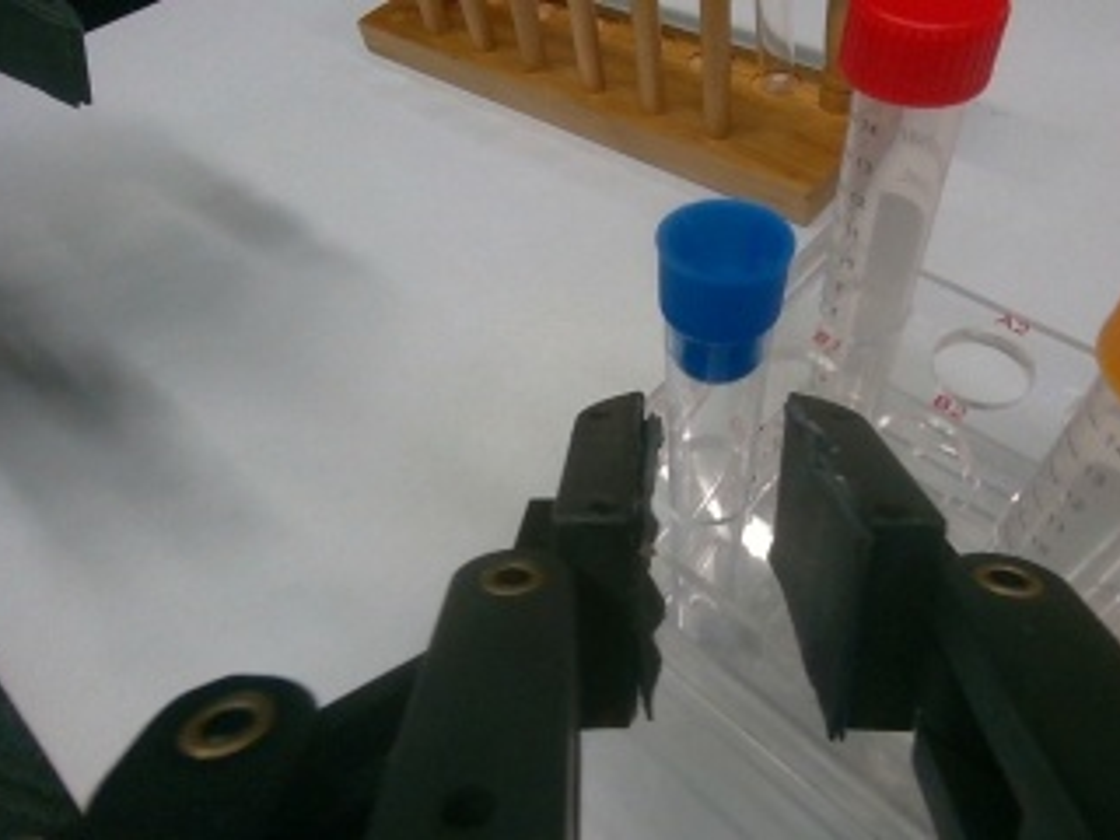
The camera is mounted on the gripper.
Query: Before I go further, how long is the blue cap @ 726,239? (Unit: metres)
Result: 0.018 meters.
Query: Give me the width of the blue cap @ 726,239, please. (Unit: metres)
Result: 0.012 meters.
